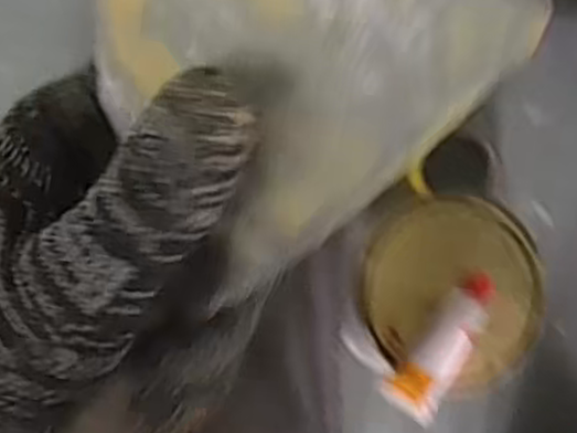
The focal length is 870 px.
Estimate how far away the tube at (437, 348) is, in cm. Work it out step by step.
Opposite edges: (492, 282), (399, 409)
Actual size ≈ 12.5 cm
Apparent size = √((492 − 399)² + (409 − 282)²) = 157 px
Distance from the camera = focal length × actual size ÷ apparent size = 870 × 12.5 ÷ 157 = 69.3 cm
